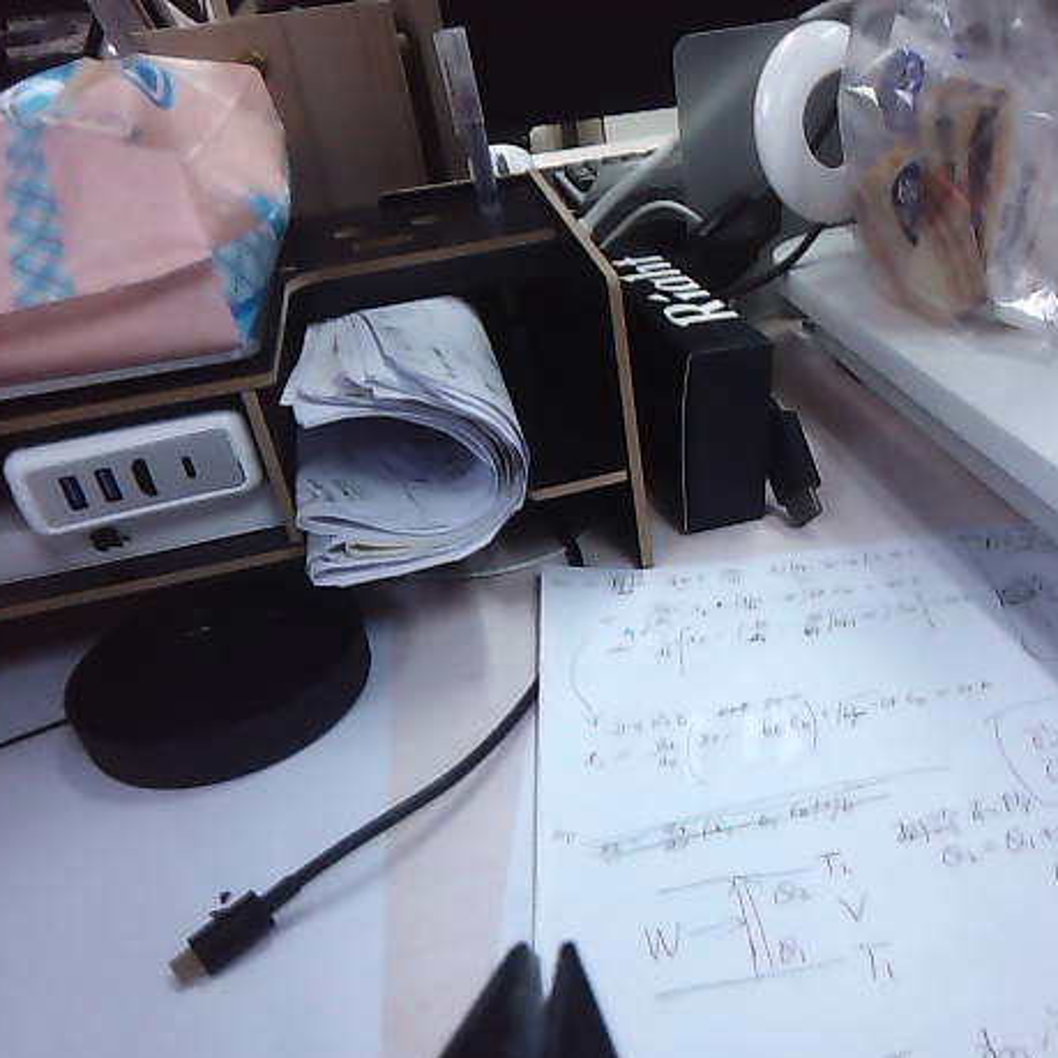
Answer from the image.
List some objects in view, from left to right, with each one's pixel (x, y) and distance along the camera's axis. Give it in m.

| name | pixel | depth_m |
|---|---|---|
| white power strip | [91, 480] | 0.352 |
| black usb cable | [231, 930] | 0.276 |
| black round puck | [233, 678] | 0.362 |
| folded paper stack | [413, 448] | 0.397 |
| black keyboard | [582, 185] | 0.780 |
| black box | [701, 374] | 0.404 |
| black usb cable | [791, 466] | 0.434 |
| white tape roll | [810, 54] | 0.485 |

